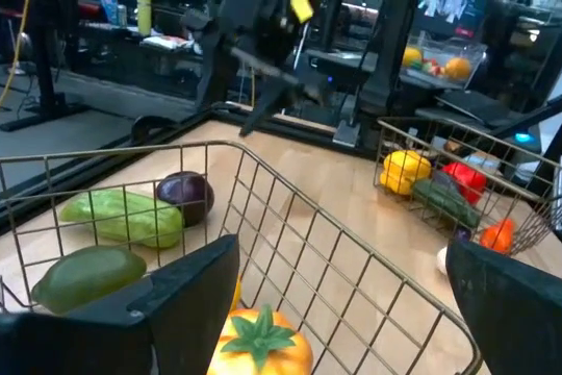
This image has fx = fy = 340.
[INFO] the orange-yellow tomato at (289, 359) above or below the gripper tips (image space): below
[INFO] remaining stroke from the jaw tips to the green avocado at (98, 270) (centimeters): 13
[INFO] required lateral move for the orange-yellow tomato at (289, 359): left
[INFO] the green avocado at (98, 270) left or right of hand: left
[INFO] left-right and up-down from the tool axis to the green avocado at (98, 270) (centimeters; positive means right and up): -18, -10
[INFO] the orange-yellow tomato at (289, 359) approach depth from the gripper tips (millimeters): 60
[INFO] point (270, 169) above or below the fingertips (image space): above
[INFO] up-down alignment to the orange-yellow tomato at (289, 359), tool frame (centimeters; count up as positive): -11
